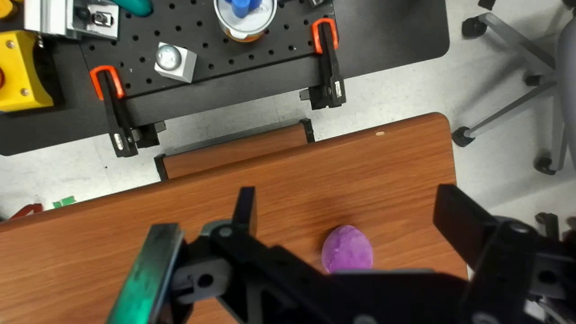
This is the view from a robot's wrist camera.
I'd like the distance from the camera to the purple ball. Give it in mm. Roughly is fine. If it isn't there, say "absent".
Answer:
Approx. 411 millimeters
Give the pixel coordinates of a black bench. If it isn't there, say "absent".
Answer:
x=391, y=36
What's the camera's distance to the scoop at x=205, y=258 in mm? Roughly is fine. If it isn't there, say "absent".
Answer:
absent
